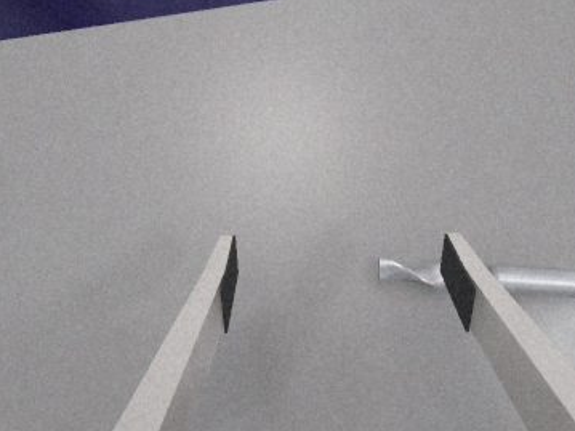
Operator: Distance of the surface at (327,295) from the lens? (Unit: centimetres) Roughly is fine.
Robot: 19 cm
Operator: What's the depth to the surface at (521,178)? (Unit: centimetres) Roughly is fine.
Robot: 20 cm
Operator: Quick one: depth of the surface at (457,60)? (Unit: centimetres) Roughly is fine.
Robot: 20 cm
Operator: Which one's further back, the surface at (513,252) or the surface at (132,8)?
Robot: the surface at (132,8)
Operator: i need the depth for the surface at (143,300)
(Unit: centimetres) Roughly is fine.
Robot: 19 cm
